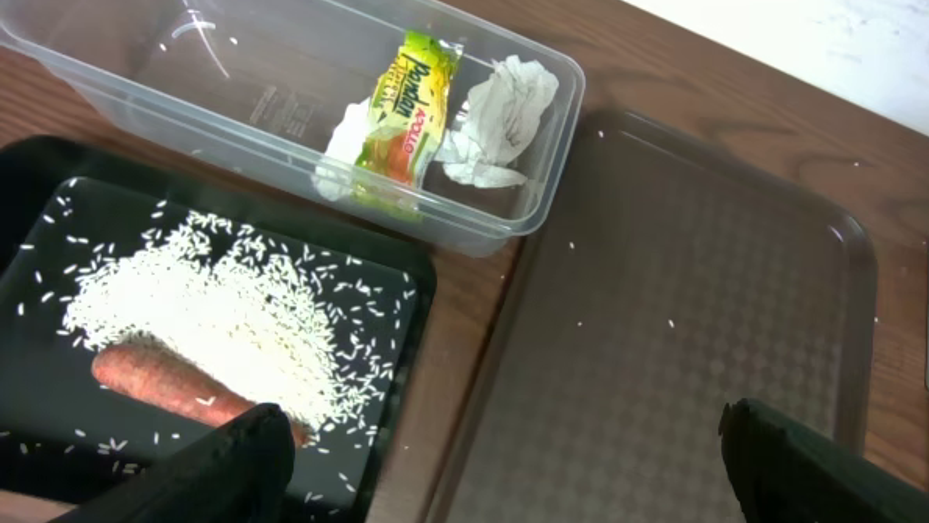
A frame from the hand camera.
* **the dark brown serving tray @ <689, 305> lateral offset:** right: 0.149 m
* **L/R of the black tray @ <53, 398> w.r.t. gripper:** left
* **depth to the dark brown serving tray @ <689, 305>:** 0.407 m
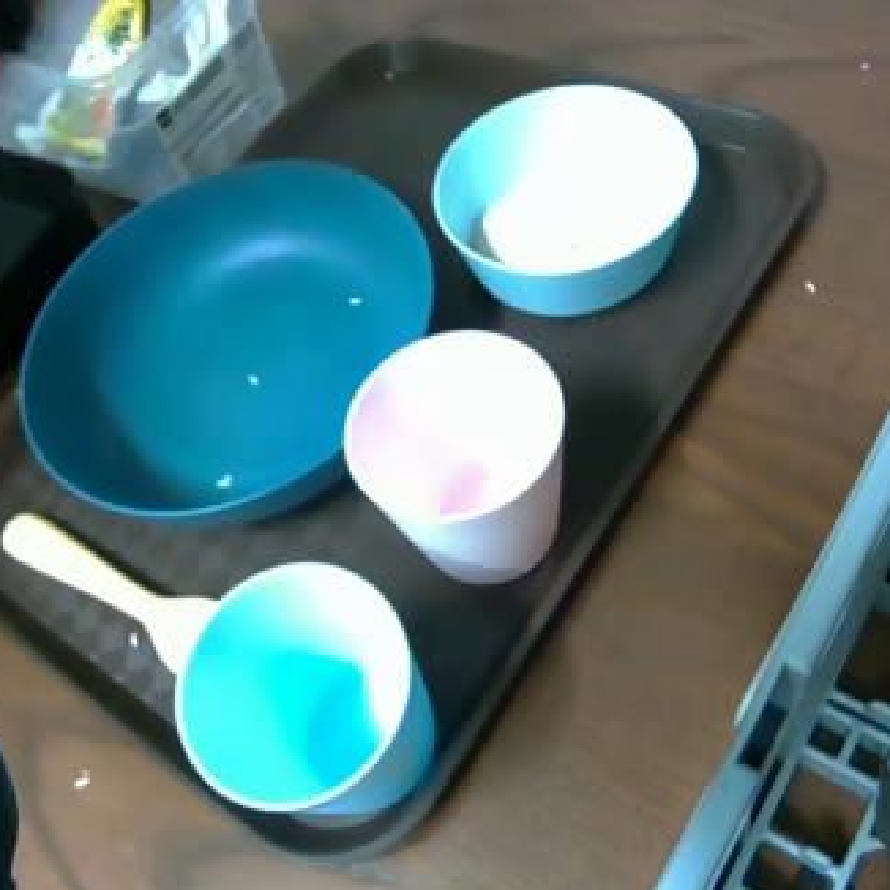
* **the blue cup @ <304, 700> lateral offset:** left: 0.049 m
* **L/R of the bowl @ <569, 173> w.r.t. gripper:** right
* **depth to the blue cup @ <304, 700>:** 0.333 m
